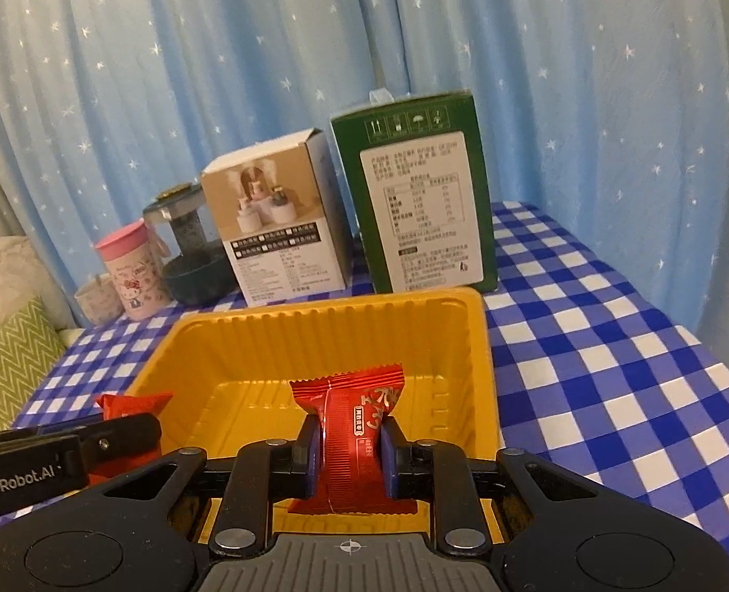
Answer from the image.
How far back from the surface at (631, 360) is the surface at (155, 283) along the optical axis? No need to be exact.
About 28 cm.
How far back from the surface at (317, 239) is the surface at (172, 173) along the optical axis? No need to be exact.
About 31 cm.
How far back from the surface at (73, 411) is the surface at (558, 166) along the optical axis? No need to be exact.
About 23 cm.
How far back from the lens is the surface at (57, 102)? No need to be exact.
About 69 cm.
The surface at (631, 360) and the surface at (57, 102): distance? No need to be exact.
About 123 cm.
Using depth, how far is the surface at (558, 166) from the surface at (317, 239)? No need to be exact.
About 45 cm.
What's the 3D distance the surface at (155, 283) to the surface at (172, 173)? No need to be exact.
About 34 cm.
